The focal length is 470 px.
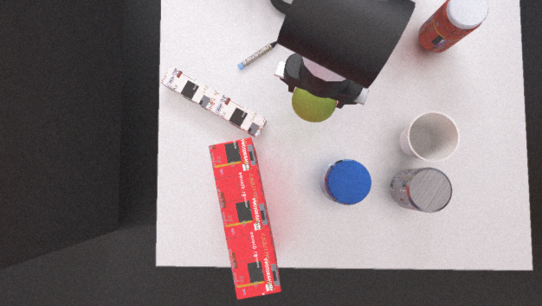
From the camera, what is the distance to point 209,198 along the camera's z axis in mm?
878

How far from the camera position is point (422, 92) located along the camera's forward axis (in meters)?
0.894

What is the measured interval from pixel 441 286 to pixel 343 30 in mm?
1354

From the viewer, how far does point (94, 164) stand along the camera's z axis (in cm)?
135.5

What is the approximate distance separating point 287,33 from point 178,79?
0.422 meters

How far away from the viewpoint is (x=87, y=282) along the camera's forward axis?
1567mm

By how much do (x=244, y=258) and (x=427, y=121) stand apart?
0.452 metres

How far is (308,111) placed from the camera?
701 mm

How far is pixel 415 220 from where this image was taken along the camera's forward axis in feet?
2.887

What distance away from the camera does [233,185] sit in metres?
0.584

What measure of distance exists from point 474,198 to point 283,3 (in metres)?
0.507

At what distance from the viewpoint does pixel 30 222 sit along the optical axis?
98.2 cm

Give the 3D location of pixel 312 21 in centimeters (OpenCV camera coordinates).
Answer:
(4.0, -12.8, 45.1)

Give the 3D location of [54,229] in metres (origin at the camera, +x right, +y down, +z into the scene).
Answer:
(-0.517, 0.183, 1.094)

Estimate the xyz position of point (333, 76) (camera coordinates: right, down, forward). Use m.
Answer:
(0.072, -0.088, 0.538)

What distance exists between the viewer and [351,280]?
157.8 cm
